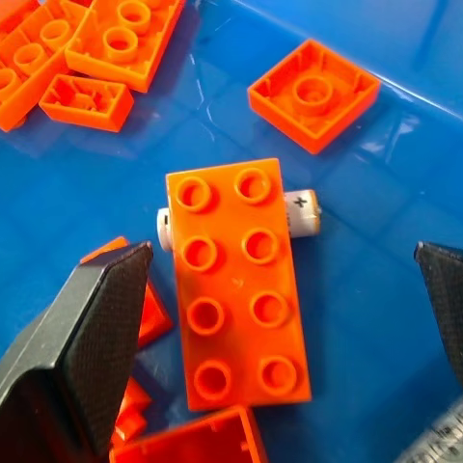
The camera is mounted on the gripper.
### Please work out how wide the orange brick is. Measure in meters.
0.030 m.

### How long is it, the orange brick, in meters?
0.062 m.

